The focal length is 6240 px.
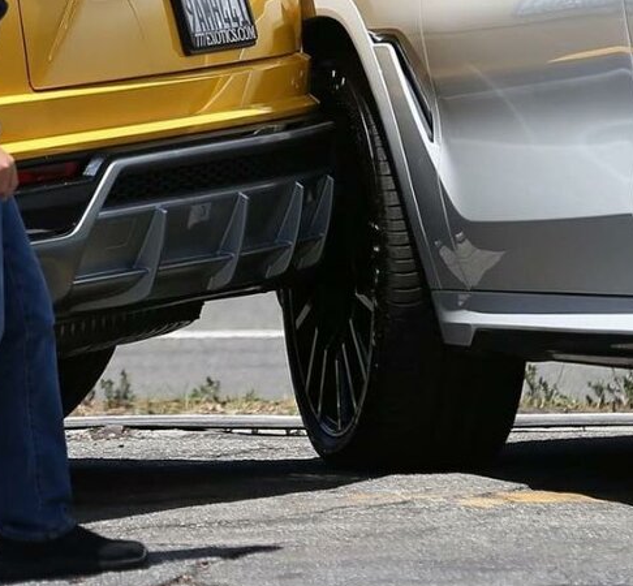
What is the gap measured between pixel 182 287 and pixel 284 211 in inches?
19.4

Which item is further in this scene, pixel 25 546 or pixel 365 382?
pixel 365 382

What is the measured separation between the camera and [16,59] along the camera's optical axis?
1119cm

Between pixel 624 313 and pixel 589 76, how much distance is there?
442 millimetres

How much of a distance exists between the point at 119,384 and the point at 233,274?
5.56 metres

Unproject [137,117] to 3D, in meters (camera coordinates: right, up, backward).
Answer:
(-0.33, 0.32, -11.53)

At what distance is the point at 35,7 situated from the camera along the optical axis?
442 inches

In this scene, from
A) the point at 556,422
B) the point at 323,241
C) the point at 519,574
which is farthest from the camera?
the point at 556,422

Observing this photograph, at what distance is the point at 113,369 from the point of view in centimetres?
1827

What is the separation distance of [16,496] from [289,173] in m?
1.64

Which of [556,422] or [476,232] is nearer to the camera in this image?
[476,232]

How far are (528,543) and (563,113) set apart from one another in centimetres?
93

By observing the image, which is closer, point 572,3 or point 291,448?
point 572,3

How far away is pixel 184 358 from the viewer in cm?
1871

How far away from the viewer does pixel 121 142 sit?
11398 mm

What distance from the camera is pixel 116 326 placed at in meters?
11.7

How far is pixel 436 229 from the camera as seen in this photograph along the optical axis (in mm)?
12665

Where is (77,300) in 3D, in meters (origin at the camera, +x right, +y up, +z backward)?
(-0.43, -0.01, -11.30)

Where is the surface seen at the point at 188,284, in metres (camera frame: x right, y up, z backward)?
(-0.24, 0.02, -11.63)

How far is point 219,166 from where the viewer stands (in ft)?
38.7

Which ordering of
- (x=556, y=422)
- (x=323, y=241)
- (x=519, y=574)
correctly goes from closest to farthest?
(x=519, y=574) → (x=323, y=241) → (x=556, y=422)

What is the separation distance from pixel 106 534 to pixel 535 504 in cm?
89

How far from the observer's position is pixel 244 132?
11.9m
